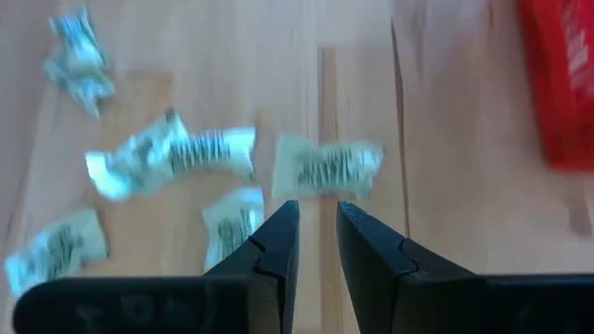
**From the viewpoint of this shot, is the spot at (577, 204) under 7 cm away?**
No

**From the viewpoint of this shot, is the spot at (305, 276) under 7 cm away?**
No

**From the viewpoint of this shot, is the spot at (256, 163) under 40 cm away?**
Yes

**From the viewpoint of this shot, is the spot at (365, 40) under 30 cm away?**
Yes

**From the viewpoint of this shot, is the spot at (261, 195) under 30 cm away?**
Yes

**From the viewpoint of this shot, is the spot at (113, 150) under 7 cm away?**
No

